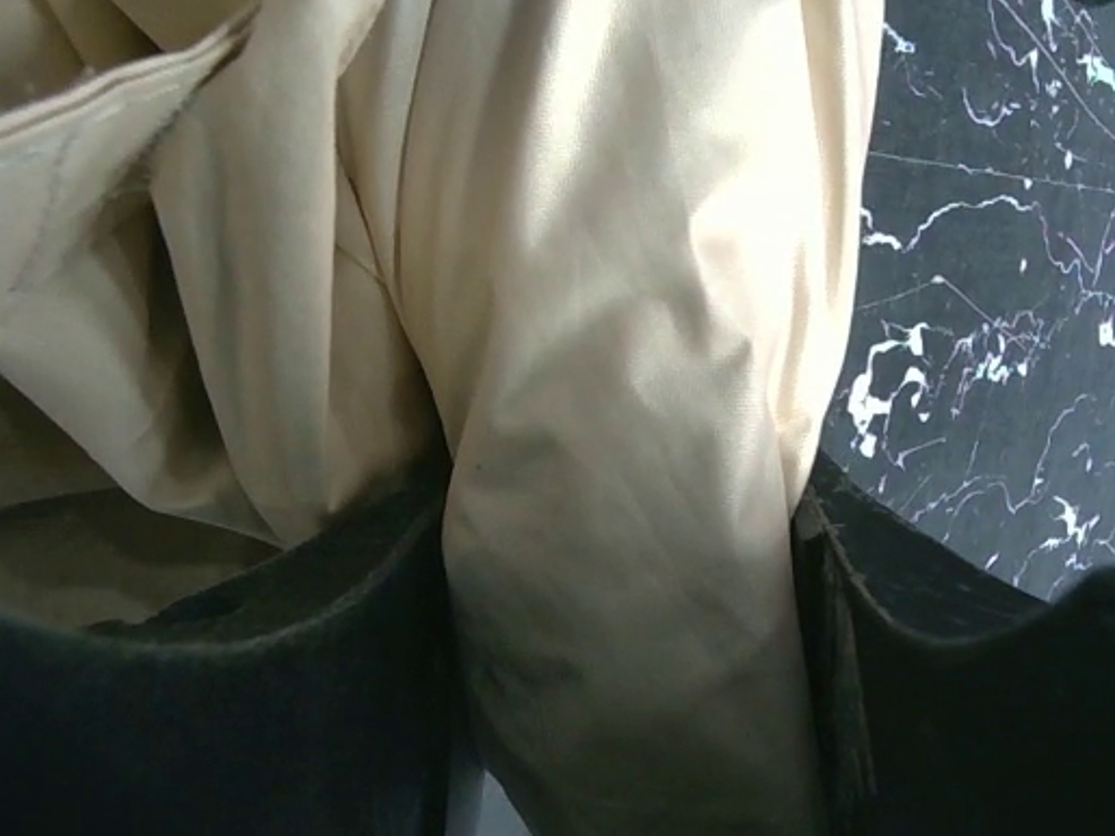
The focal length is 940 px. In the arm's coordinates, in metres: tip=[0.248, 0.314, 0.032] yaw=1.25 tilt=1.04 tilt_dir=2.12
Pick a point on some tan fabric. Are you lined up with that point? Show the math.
Tan fabric: pixel (319, 137)
Spot straight below the gripper: (548, 414)
Offset right in the picture ≈ -0.057 m
Offset up in the picture ≈ 0.044 m
Picture right, in the arm's axes = (cos(yaw), sin(yaw)) = (cos(1.25), sin(1.25)) = (0.315, 0.949)
Picture up, in the arm's axes = (-sin(yaw), cos(yaw)) = (-0.949, 0.315)
Move = offset right × picture right + offset up × picture up = -0.057 × (0.315, 0.949) + 0.044 × (-0.949, 0.315) = (-0.060, -0.040) m
New position = tip + move = (0.248, 0.314) + (-0.060, -0.040) = (0.188, 0.274) m
Distance to move = √((-0.060)² + (-0.040)²) = 0.072 m
Lined up (within 0.02 m)? 0.072 ≥ 0.02, so no
